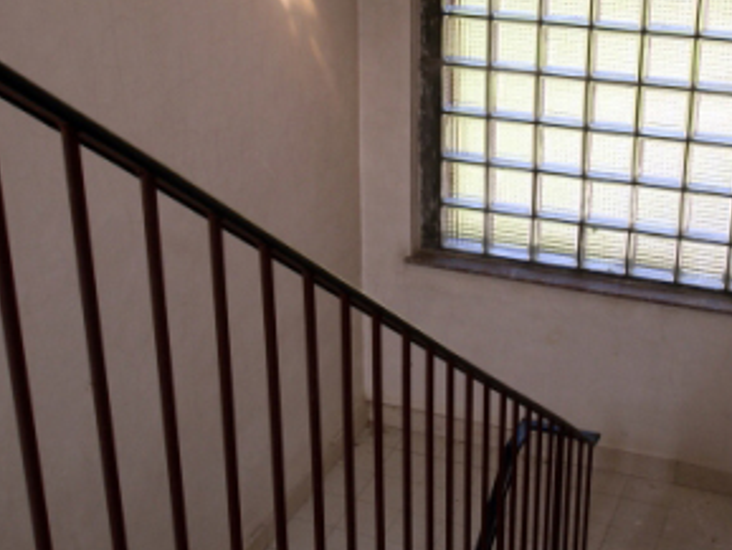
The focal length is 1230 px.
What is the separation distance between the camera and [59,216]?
11.8ft

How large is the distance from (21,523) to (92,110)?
1211mm

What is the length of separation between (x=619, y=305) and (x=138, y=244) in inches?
95.9

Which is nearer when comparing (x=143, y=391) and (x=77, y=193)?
(x=77, y=193)

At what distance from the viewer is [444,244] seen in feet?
19.2

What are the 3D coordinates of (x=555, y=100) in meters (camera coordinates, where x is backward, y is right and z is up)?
(-5.27, 0.82, 0.76)

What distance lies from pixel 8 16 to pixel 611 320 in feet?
10.5

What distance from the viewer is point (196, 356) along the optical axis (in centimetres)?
450

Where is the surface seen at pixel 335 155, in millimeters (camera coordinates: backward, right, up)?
(-5486, -130, 531)

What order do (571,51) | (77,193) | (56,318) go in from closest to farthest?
(77,193) < (56,318) < (571,51)

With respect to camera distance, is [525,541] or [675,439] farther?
[675,439]

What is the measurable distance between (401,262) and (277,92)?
4.31ft

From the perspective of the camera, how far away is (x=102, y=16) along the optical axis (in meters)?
3.70

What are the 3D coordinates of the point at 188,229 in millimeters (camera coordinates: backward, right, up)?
(-4267, -601, 158)

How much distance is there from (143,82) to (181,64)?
24 centimetres

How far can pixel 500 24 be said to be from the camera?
522 centimetres

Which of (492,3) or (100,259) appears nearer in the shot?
(100,259)

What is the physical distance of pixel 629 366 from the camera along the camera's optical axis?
5.64 meters

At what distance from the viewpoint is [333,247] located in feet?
18.4

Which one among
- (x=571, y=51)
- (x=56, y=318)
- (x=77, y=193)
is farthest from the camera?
(x=571, y=51)

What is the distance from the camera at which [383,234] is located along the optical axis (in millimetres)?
5863

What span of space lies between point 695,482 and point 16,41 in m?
3.83

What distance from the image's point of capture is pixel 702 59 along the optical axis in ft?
16.2
